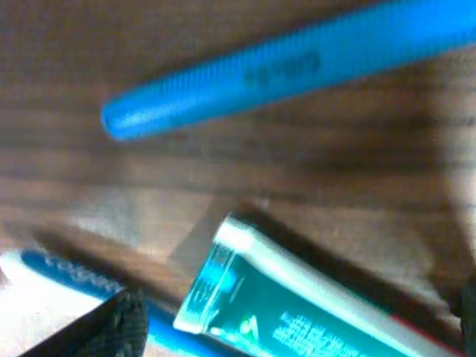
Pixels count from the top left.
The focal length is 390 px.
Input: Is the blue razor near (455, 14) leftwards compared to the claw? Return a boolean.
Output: false
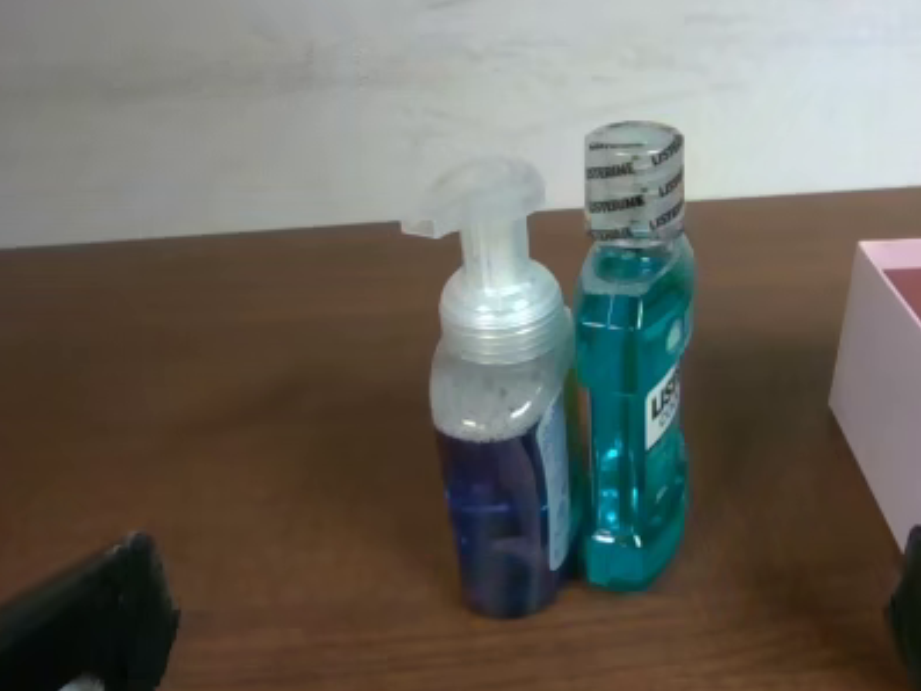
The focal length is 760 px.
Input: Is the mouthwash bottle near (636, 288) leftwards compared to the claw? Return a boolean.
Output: false
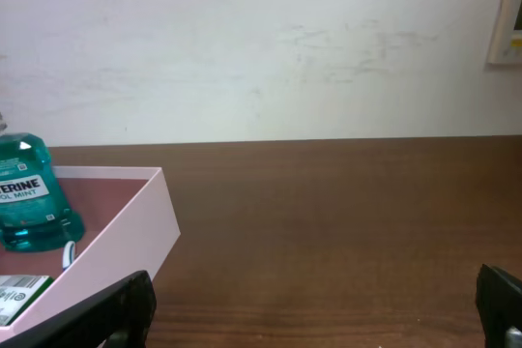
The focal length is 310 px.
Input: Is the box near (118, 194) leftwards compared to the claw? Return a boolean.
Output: true
